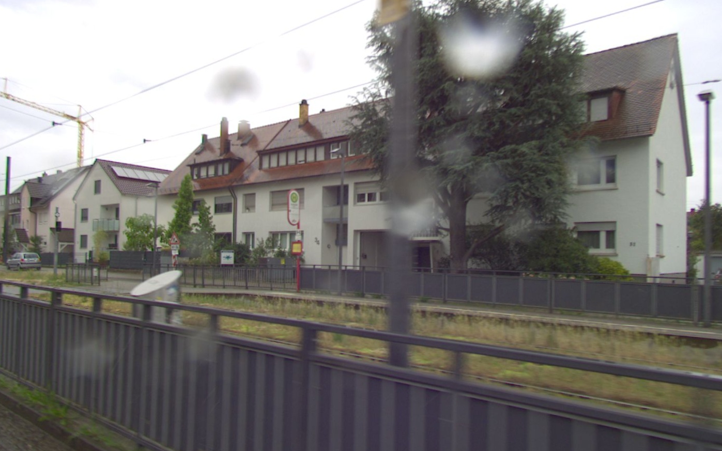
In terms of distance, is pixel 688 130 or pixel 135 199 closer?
pixel 688 130

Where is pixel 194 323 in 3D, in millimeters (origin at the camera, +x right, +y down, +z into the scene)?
(-3703, 2112, 11186)

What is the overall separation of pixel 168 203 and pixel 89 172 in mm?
26022

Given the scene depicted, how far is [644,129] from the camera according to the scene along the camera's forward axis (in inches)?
846

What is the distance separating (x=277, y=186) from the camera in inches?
1390

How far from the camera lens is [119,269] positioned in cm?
3880

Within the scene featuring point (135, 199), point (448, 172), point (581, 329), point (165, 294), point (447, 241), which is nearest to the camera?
point (581, 329)

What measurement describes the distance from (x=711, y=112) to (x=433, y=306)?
22.6 feet

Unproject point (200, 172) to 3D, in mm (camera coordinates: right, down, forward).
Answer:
(-13292, -4241, 42033)

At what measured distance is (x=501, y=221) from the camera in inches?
820

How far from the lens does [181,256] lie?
34050 mm

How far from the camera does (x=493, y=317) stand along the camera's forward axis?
10.7 meters

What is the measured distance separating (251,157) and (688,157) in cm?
2880

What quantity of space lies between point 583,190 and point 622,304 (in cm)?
1266

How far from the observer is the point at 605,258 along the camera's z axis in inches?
845

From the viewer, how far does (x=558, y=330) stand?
989 centimetres

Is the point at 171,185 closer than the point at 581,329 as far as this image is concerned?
No

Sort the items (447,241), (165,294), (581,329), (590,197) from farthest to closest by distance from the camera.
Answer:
(447,241), (590,197), (165,294), (581,329)

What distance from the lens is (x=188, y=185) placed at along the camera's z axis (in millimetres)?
35812

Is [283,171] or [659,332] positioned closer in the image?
[659,332]

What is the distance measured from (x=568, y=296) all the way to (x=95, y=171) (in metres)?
53.0

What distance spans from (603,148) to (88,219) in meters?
50.1

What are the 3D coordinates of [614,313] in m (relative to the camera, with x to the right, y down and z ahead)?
(5.54, 1.88, 11.59)
